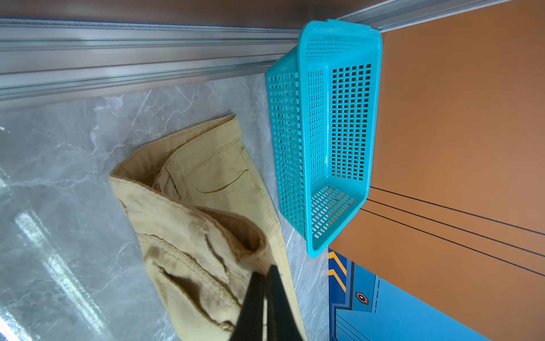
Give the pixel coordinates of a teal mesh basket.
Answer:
[327,132]

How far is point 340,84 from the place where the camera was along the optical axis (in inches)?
16.80

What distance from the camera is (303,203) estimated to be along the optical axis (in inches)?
12.92

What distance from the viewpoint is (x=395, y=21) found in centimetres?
33.0

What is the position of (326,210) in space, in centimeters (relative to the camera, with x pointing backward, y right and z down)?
(-44.0, 13.8, 9.2)

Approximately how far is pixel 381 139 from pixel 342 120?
3.68 inches

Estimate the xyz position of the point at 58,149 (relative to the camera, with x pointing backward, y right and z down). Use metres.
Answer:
(-0.180, -0.197, -0.016)

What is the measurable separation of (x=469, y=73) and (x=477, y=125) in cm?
8.0

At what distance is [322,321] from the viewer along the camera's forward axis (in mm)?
747

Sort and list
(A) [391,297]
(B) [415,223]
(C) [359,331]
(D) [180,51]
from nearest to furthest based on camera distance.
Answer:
1. (D) [180,51]
2. (B) [415,223]
3. (A) [391,297]
4. (C) [359,331]

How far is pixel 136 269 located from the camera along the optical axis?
24.6 cm

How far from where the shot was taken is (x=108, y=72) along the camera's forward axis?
0.208 metres

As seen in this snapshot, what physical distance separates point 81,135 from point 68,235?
98 mm

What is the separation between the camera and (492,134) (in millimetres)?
307

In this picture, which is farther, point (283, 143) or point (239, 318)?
point (283, 143)

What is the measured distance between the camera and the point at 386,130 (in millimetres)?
417

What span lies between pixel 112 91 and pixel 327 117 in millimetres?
411
